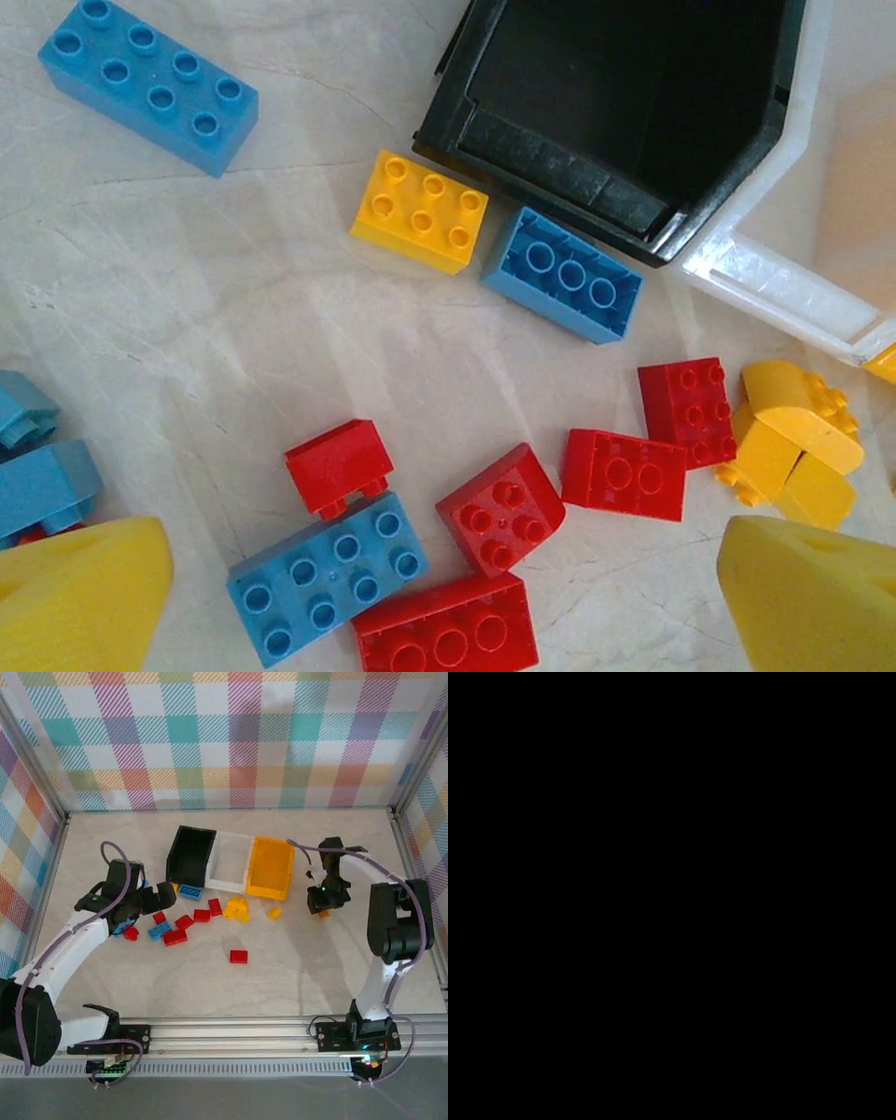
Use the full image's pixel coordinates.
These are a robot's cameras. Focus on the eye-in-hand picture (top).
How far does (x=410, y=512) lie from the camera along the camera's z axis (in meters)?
0.219

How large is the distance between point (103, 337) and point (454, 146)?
0.144m

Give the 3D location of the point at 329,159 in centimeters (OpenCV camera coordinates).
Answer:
(-4.6, -7.4, 22.7)

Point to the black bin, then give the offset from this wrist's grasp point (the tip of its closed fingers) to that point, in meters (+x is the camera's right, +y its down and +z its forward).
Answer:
[616, 98], offset (0.089, -0.156, 0.184)

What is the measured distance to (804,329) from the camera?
25.6 cm

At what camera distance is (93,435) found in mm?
188

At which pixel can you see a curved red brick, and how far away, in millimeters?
[501, 507], 212 millimeters

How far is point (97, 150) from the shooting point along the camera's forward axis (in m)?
0.200

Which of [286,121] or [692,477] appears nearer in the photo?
[286,121]

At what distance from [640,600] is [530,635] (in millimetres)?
71

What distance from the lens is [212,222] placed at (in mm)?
209

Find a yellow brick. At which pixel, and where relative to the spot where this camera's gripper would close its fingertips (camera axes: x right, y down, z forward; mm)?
(420, 210), offset (-8, -84, 120)

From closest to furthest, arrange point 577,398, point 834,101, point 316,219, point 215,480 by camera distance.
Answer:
point 215,480, point 316,219, point 577,398, point 834,101

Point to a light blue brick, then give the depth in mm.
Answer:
(329,574), 188 mm

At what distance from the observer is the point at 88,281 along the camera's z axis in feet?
0.635

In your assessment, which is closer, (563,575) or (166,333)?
(166,333)

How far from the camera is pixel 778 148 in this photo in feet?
0.668

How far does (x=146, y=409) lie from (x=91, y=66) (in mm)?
118

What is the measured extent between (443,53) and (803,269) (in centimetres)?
18.9

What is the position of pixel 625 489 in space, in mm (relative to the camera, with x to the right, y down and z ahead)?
(76, 62, 226)

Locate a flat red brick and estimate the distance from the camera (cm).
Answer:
(446, 633), 19.4 cm

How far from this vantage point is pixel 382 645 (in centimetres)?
18.9
